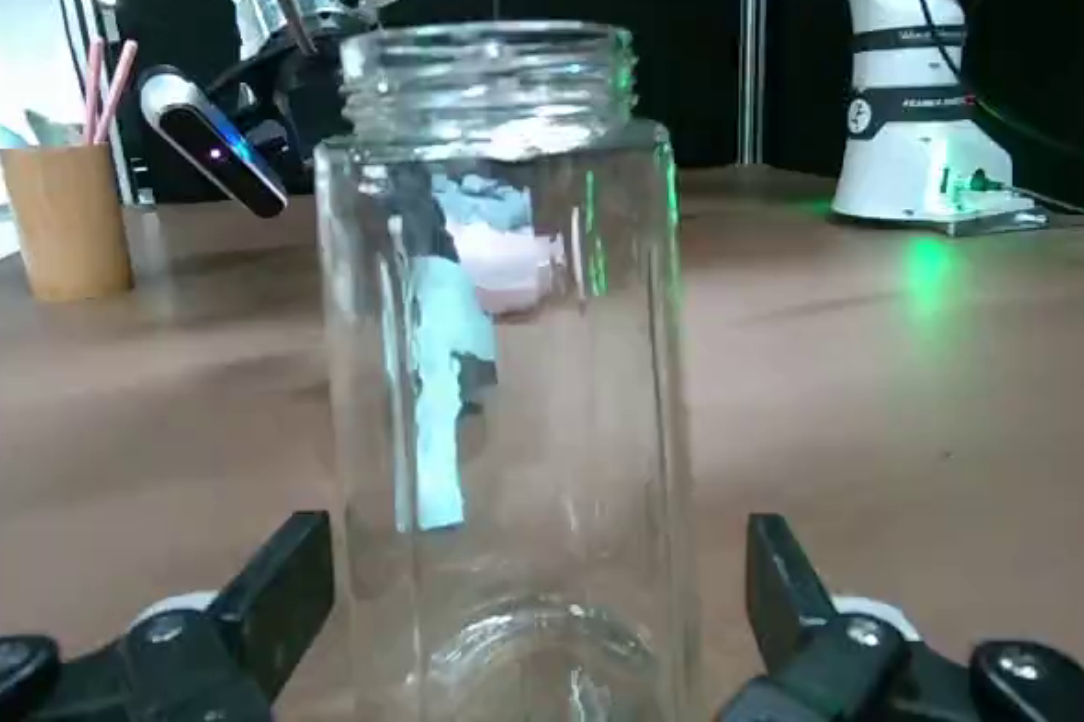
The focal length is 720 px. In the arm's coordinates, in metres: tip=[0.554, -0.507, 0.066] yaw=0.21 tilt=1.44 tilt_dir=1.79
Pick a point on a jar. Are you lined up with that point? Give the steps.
Jar: pixel (496, 372)
Going straight down, the gripper lands at: (544, 522)
Gap right in the image: about -0.003 m
Gap up in the image: about -0.023 m (measured in the arm's xy plane; from this camera angle, the point appears above the landing spot)
Image right, in the arm's axes = (cos(yaw), sin(yaw)) = (cos(0.21), sin(0.21)) = (0.978, 0.208)
Image up, in the arm's axes = (-sin(yaw), cos(yaw)) = (-0.208, 0.978)
Move = gap right * image right + gap up * image up = -0.003 * (0.978, 0.208) + (-0.023) * (-0.208, 0.978) = (0.002, -0.023) m
Goal = tip + move = (0.554, -0.507) + (0.002, -0.023) = (0.556, -0.530) m
Length of the move = sqrt(0.002^2 + (-0.023)^2) = 0.023 m
Lined up (within 0.02 m)? 0.023 >= 0.02, so no
